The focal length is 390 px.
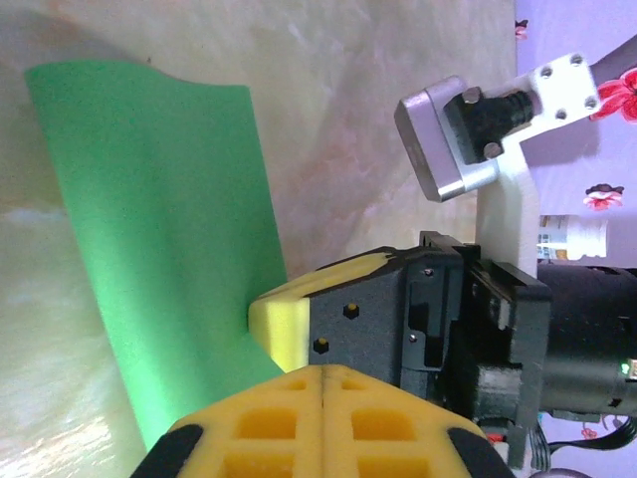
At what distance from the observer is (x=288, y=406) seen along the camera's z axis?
0.071 m

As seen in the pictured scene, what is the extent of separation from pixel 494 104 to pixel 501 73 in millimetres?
424

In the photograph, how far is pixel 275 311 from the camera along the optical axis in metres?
0.149

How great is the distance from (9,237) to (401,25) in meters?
0.270

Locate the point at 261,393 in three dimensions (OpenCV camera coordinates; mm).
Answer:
(-11, 30, 75)

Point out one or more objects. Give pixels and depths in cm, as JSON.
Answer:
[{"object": "sheet", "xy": [159, 249], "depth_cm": 13.2}]

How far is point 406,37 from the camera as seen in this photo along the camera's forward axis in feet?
0.932

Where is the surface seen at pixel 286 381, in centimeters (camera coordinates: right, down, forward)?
(-0.7, 3.0, 8.1)

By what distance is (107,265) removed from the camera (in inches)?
4.81

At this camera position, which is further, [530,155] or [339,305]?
[530,155]

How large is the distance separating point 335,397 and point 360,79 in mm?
209

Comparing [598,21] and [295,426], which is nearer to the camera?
[295,426]

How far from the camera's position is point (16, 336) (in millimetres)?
108

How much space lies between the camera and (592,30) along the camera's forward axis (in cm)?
51.3

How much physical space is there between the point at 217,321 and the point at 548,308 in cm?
11.4

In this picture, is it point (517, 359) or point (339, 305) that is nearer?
point (517, 359)

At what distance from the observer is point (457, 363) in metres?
0.131

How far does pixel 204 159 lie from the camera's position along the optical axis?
150 mm
